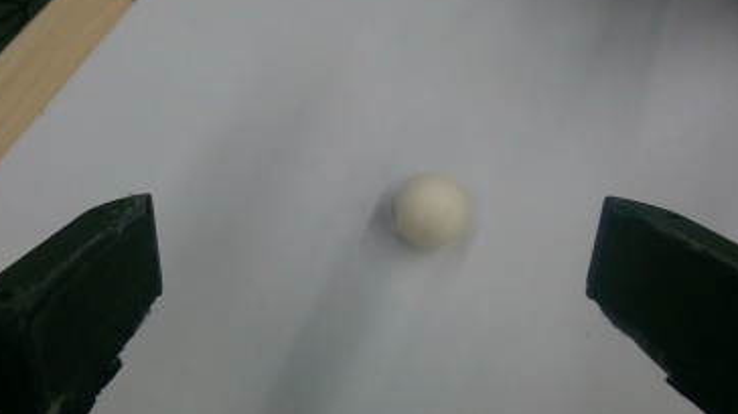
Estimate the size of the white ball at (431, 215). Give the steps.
Real size ≈ 3.9 cm
Opposite edges: (431, 175), (431, 248)
Apparent size = 248 − 175 = 73 px
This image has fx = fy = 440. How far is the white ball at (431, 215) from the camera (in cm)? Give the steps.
Distance from the camera = focal length × real size ÷ apparent size = 440 × 3.9 ÷ 73 = 23.5 cm
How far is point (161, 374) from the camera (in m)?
0.238
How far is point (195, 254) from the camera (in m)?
0.266
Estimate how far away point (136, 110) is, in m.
0.314
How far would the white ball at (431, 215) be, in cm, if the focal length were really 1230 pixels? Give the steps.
Distance from the camera = focal length × real size ÷ apparent size = 1230 × 3.9 ÷ 73 = 65.7 cm
